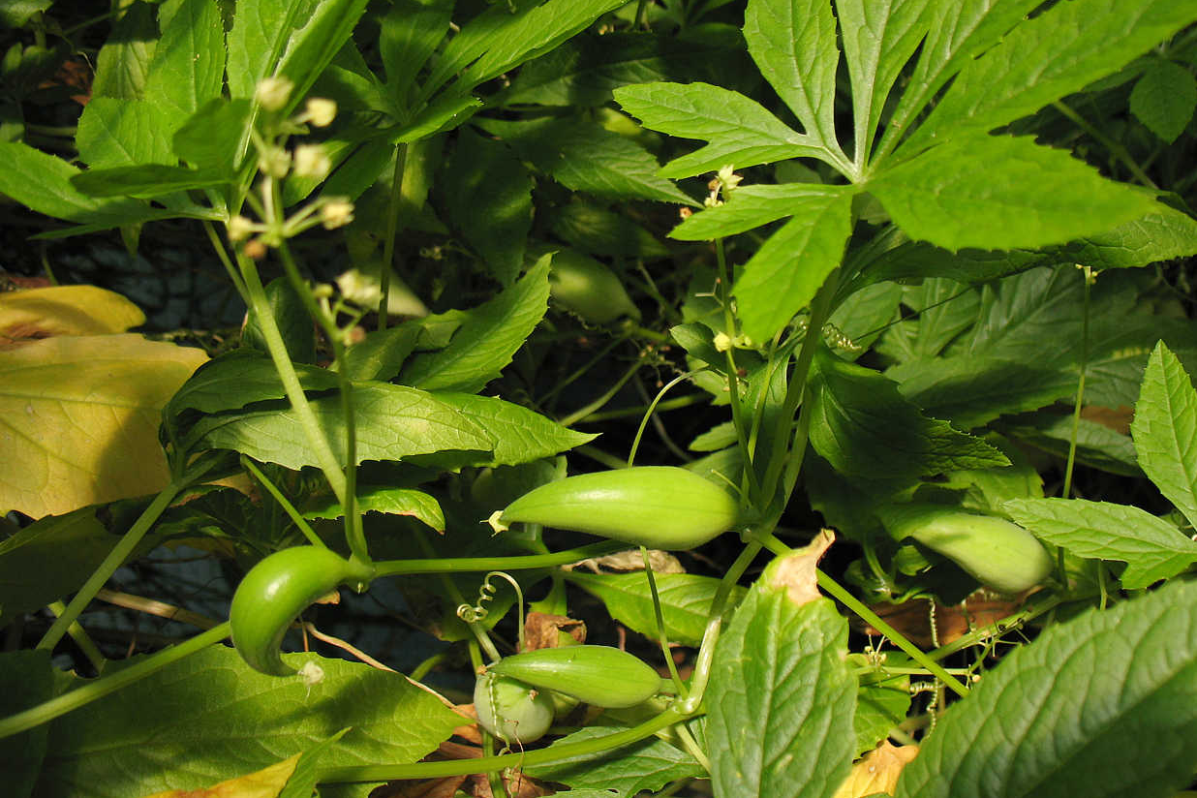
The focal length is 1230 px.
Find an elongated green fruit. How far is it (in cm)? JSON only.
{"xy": [632, 506], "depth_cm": 41.6}
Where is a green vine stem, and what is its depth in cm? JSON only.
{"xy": [504, 759], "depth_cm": 44.6}
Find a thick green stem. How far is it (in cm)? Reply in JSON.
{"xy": [291, 377], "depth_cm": 40.5}
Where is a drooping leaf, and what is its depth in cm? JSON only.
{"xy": [1002, 195], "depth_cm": 33.2}
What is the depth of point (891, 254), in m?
0.44
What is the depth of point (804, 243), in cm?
35.6
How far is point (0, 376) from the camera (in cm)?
48.4
